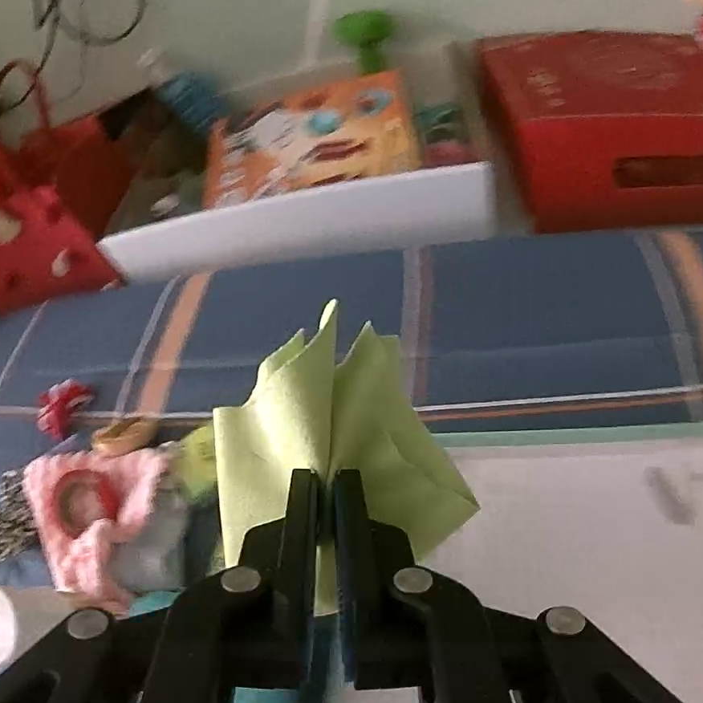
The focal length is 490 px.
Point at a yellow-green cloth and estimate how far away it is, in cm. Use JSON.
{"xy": [310, 412], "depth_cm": 13.2}
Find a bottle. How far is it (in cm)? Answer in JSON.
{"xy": [190, 94], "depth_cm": 60.8}
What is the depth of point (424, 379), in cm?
33.1
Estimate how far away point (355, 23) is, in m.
0.52
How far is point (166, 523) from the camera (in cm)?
30.0
